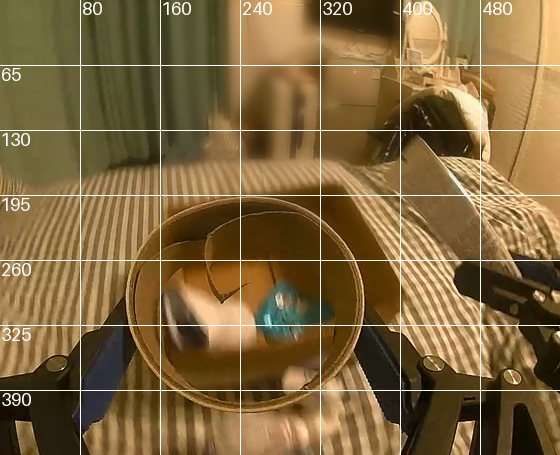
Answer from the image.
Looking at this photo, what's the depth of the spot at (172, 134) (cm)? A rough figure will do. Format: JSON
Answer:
{"value_cm": 204}
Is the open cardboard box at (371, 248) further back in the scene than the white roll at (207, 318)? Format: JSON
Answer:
{"value": true}
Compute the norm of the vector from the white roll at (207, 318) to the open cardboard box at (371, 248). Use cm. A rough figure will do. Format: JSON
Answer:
{"value_cm": 18}
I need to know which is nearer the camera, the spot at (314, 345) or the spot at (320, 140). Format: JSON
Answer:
{"value": "spot at (314, 345)"}
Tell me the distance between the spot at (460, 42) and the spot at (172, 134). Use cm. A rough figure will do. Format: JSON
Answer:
{"value_cm": 251}
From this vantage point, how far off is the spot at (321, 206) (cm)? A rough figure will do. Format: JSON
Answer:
{"value_cm": 39}
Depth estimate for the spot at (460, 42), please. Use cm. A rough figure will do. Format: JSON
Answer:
{"value_cm": 193}
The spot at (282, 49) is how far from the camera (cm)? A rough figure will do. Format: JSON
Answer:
{"value_cm": 183}
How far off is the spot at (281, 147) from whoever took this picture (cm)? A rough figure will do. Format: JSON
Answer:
{"value_cm": 182}
